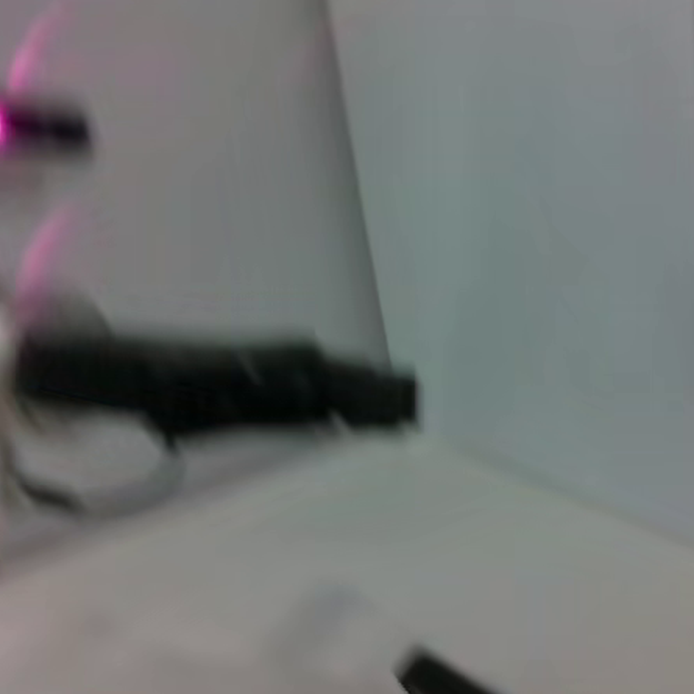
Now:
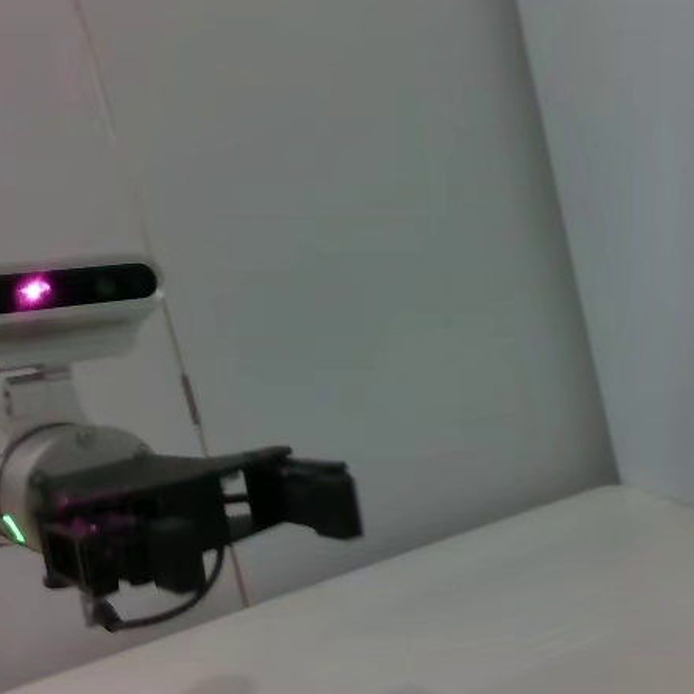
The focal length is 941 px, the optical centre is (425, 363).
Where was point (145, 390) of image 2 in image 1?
out of view
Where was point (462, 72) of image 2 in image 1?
out of view
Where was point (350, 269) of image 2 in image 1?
[107, 158]
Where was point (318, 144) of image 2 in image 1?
[70, 9]
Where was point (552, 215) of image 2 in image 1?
[338, 117]
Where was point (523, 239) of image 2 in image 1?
[306, 140]
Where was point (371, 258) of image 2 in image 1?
[133, 148]
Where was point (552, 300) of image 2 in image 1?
[335, 209]
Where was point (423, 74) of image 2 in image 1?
out of view
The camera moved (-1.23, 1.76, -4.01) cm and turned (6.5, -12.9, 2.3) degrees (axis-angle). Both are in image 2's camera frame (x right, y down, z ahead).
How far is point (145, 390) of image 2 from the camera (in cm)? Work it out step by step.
In image 1: out of view, so can't triangulate
Estimated depth ≈ 78.2 cm
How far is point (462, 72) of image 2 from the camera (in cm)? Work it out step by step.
In image 1: out of view, so can't triangulate
Estimated depth ≈ 82.5 cm
